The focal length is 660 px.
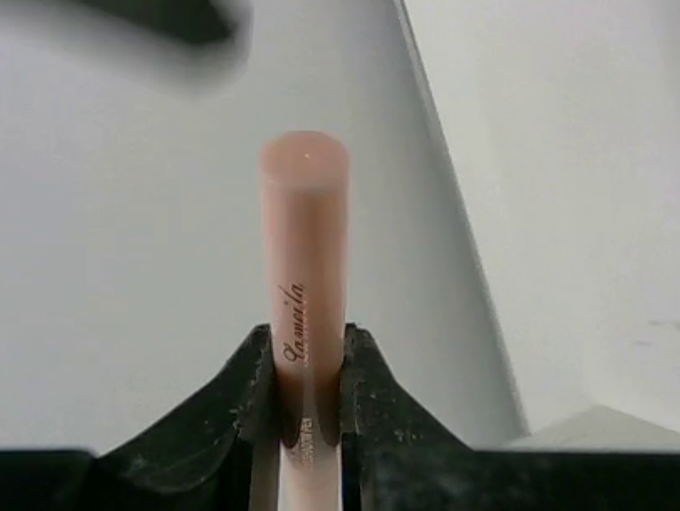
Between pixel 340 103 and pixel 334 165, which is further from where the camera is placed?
pixel 340 103

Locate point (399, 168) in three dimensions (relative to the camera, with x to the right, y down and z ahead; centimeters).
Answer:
(5.7, -8.3, 62.9)

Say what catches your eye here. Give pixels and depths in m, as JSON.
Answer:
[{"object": "pink stick", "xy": [303, 260], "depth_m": 0.097}]

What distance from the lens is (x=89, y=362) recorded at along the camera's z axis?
1.820ft

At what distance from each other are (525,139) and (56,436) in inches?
17.41

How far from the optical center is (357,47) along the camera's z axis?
619 mm

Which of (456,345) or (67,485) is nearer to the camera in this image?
(67,485)

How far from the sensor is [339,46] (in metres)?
0.615

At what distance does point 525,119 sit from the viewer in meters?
0.451

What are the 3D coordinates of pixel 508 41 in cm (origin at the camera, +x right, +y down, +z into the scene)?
(11.4, -14.5, 44.2)

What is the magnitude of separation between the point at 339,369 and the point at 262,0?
1.792 ft

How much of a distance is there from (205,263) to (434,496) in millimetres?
562

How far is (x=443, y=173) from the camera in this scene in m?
0.631

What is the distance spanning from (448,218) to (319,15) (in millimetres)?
226

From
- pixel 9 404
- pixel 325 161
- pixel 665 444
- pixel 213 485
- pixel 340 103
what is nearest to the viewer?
pixel 213 485

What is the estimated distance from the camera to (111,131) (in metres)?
0.563

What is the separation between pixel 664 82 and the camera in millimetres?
334

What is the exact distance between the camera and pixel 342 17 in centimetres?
61.6
